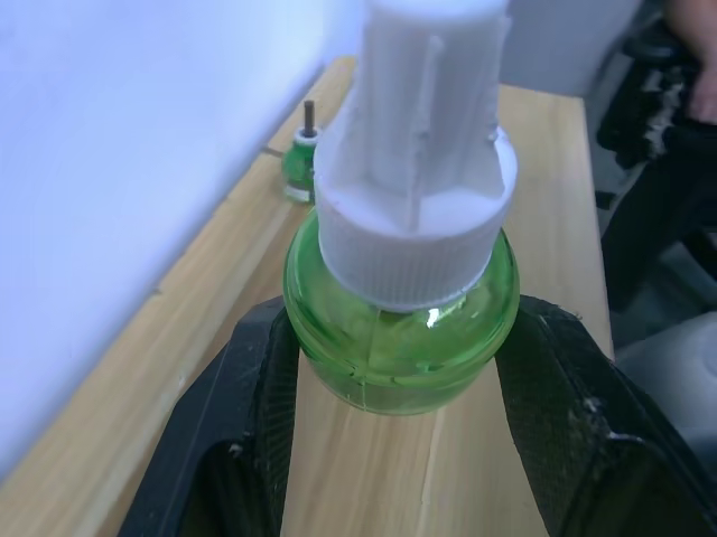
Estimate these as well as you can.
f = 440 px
Operator: Along the viewing direction, how far away is pixel <22, 445>?
A: 0.054 m
B: 0.112 m
C: 0.231 m
Robot: C
Operator: Along the viewing direction, how far away is pixel <128, 374>?
A: 0.253 m
B: 0.155 m
Robot: A
Operator: Along the viewing direction, how far away is pixel <483, 282>?
A: 0.073 m
B: 0.105 m
Robot: A
Operator: Along the viewing direction, how far away is pixel <337, 483>?
A: 0.455 m
B: 0.215 m
Robot: B
Operator: Along the viewing direction, how far away is pixel <82, 347>?
A: 0.257 m
B: 0.125 m
Robot: A
Operator: Along the viewing direction, how far away is pixel <461, 295>?
A: 0.068 m
B: 0.123 m
Robot: A
